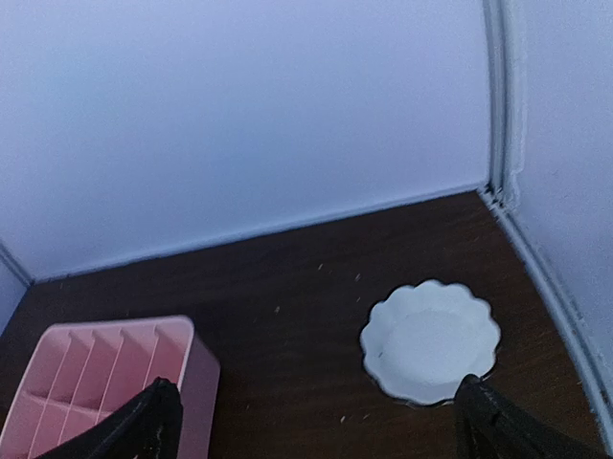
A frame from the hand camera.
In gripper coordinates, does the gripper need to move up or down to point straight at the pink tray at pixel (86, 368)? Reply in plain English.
Move the gripper down.
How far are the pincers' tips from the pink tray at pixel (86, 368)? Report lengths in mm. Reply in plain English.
About 417 mm straight-line.
